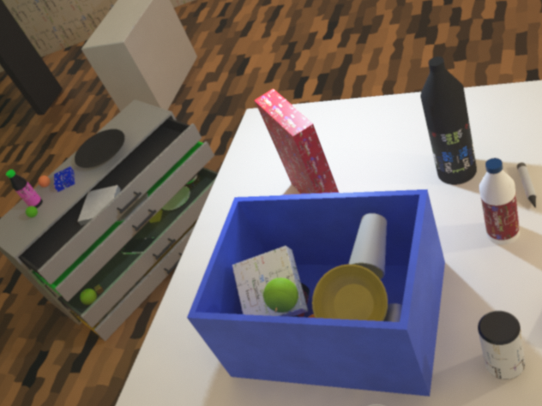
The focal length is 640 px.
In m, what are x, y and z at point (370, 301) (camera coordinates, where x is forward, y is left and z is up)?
(1.152, -0.176, -0.175)

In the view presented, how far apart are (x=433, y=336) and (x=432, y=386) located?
0.301 feet

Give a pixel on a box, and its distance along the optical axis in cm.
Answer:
[261,275], 124.8 cm

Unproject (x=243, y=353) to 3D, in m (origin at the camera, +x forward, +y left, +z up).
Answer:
(1.219, 0.053, -0.286)

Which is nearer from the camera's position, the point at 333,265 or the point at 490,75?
the point at 333,265

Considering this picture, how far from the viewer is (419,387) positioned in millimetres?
1137

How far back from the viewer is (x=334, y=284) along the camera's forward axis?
1.173 m

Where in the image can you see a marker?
[526,183]

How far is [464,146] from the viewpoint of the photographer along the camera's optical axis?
4.592 ft

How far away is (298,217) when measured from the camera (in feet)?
4.372

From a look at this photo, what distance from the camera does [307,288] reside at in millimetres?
1356

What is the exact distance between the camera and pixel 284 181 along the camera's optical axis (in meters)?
1.676

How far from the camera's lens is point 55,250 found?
2315mm

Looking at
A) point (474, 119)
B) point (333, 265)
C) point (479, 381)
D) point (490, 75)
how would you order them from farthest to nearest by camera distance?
point (490, 75), point (474, 119), point (333, 265), point (479, 381)

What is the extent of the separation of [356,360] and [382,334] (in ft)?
0.368

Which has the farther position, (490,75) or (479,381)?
(490,75)

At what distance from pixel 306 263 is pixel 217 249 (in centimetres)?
26.5

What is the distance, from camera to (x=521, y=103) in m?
1.583

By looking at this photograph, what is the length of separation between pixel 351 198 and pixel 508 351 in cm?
38.9

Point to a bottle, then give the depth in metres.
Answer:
(499, 204), 1.238 metres
